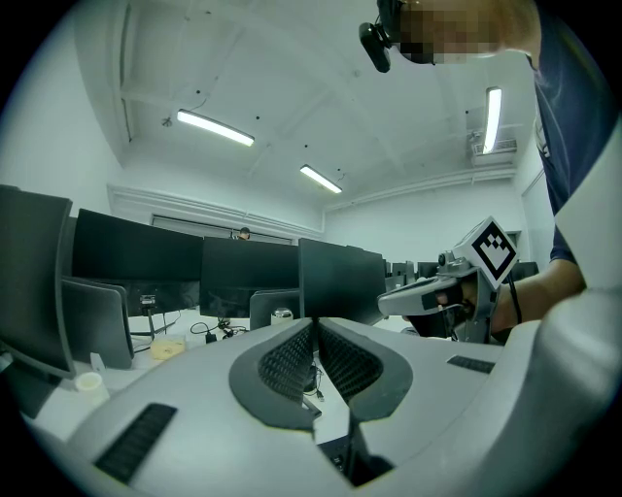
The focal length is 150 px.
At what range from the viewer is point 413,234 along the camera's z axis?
2.985 metres

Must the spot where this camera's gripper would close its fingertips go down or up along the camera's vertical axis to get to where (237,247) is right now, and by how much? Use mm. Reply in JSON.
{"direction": "up", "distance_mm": 55}

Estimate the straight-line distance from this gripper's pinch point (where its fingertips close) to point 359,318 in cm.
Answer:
46.0

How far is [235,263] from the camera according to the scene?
633mm

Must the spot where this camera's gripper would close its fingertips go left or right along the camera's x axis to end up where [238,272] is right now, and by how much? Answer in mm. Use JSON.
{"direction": "left", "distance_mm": 347}

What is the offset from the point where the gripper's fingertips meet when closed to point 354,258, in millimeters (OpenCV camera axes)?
(153, -10, 430)

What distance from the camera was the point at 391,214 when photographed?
3.395 m

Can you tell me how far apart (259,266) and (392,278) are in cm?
132.8

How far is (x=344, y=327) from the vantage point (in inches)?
3.33

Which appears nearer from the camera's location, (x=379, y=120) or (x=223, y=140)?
(x=379, y=120)

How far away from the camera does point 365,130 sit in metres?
2.203

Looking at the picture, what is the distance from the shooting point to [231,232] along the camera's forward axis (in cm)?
330.0

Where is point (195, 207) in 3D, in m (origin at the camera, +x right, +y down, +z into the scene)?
(-2.252, -0.783, 2.370)

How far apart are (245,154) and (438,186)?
444.5 cm

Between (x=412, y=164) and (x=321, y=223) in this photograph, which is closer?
(x=412, y=164)

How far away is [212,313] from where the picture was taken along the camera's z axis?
0.560 meters

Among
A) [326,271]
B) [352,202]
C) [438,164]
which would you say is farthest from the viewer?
[352,202]

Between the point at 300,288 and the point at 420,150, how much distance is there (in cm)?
373.0

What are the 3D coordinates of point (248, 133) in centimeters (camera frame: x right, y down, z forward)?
(-120.4, -217.3, 224.8)

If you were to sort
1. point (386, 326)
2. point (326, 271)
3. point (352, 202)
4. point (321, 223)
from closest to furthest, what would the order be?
point (326, 271) → point (386, 326) → point (352, 202) → point (321, 223)

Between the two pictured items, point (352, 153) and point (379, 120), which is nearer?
point (379, 120)

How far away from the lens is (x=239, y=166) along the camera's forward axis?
3.026 metres

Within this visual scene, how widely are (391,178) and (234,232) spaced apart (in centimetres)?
421.7

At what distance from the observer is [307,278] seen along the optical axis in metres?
0.374

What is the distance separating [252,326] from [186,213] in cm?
312.5

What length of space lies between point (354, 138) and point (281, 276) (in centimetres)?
301.3

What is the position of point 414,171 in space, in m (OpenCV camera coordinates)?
(2.493, -1.852, 2.899)
